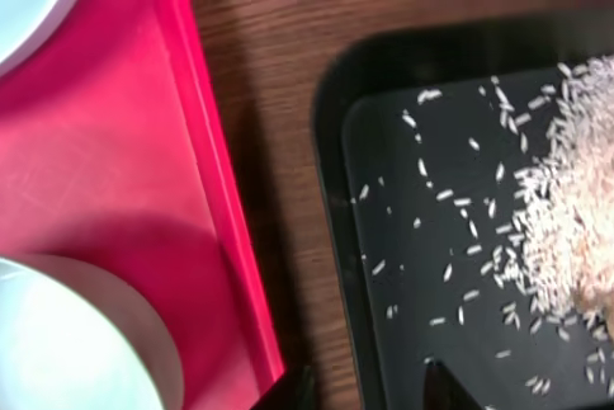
The red plastic serving tray at (121, 191): lateral and vertical shift needed to align the TCP in centimetres?

9.4 left, 1.9 up

What is the depth gap between the gripper fingertips and the mint-green round bowl at (57, 368), along the approach direction only in centimetres?

5.1

For this image, determine the depth of the red plastic serving tray at (121, 191). (in centimetres)

15.5

How far is the flat black rectangular tray at (405, 273) from my fingertips in centimetres?

8.0

